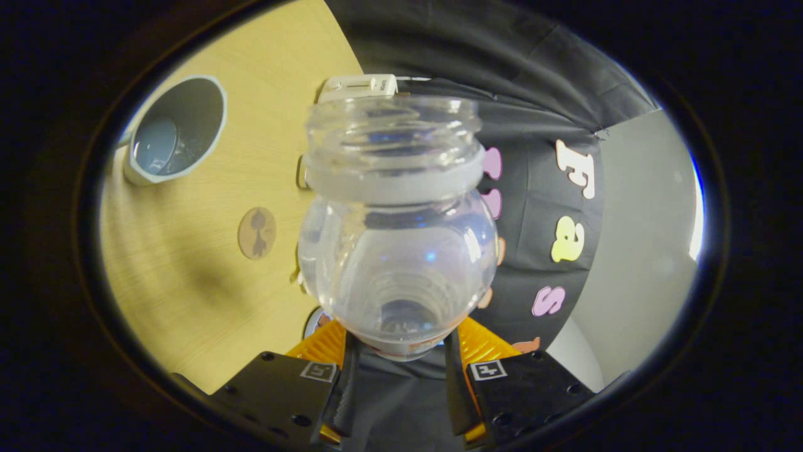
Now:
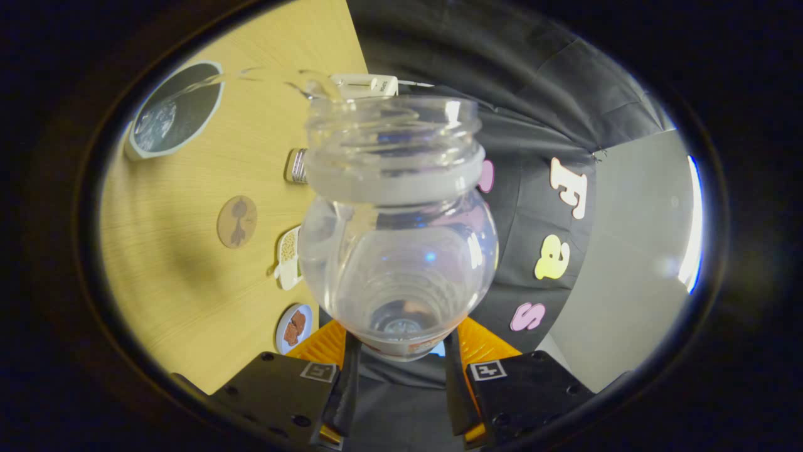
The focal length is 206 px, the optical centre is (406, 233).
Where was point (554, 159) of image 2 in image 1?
[559, 141]
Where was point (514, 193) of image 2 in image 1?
[524, 178]
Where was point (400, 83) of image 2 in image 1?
[397, 79]
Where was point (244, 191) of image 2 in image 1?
[260, 202]
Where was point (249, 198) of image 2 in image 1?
[266, 208]
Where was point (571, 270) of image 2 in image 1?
[587, 250]
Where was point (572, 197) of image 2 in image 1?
[581, 177]
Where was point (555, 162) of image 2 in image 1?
[560, 145]
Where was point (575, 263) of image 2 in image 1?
[591, 243]
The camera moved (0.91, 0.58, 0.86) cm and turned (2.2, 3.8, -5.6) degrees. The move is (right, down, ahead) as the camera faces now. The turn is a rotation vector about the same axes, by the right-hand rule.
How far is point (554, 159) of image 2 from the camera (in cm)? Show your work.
In image 1: (559, 141)
Lens distortion: too large to triangulate
Depth by eye ≈ 77.0 cm
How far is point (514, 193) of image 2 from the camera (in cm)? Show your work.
In image 1: (524, 178)
Lens distortion: too large to triangulate
Depth by eye ≈ 77.5 cm
